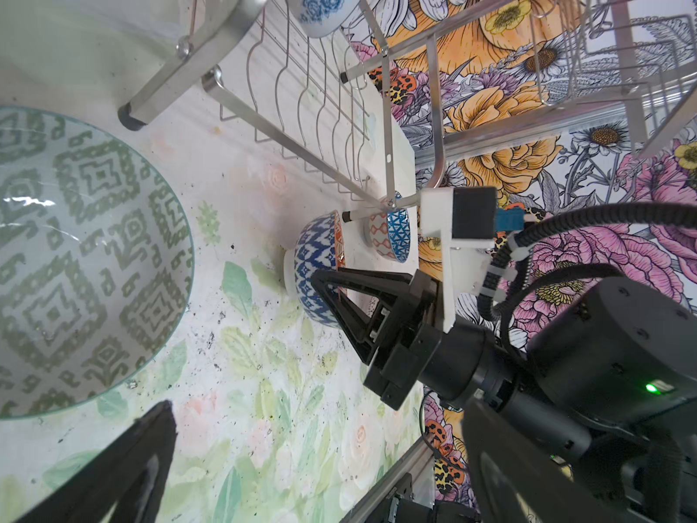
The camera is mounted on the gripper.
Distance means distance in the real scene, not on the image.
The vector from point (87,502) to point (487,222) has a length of 20.8 centimeters.
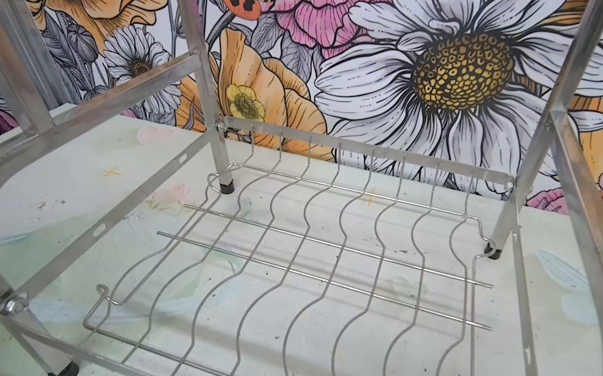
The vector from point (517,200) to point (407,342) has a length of 15.6 centimeters.
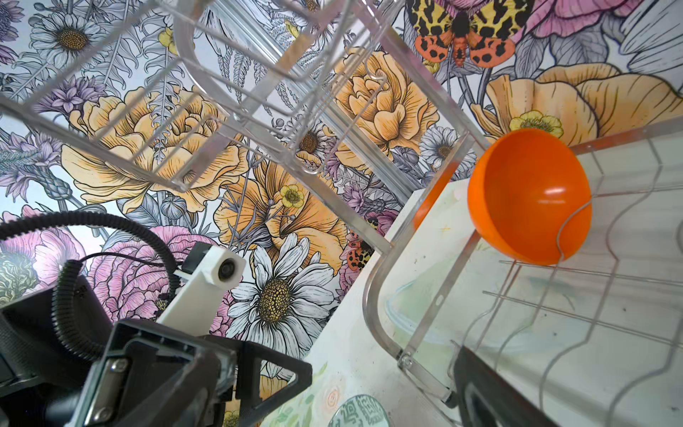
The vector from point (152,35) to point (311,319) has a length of 72.8 centimeters.
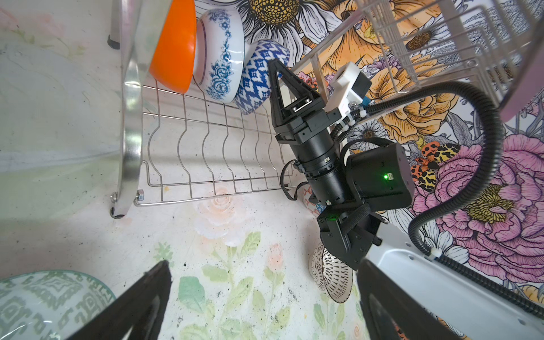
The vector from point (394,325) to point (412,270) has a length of 19.6 centimeters.
